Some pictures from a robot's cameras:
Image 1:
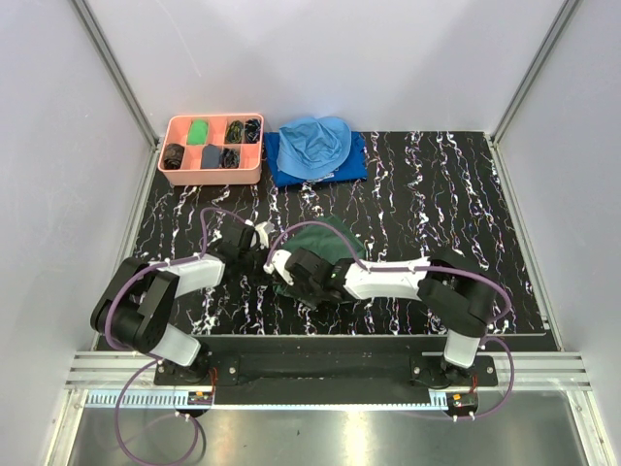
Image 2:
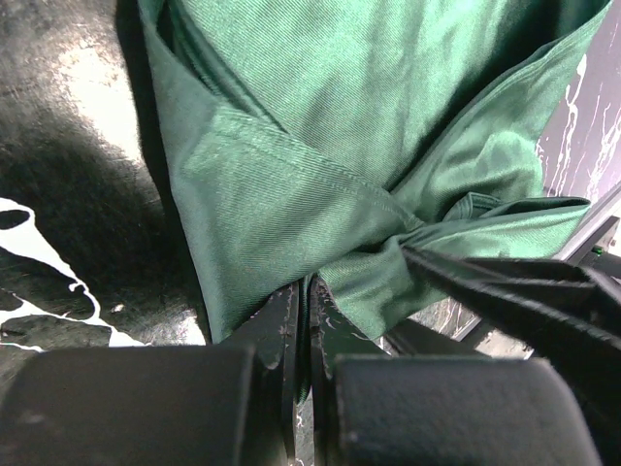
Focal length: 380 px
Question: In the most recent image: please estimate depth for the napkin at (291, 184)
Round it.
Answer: 13 centimeters

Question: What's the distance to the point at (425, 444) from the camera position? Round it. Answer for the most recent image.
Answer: 4 centimeters

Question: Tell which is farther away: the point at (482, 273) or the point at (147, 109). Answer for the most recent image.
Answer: the point at (482, 273)

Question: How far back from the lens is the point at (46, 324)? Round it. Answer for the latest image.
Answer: 10 centimeters

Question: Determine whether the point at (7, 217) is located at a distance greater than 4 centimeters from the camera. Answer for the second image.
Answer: yes

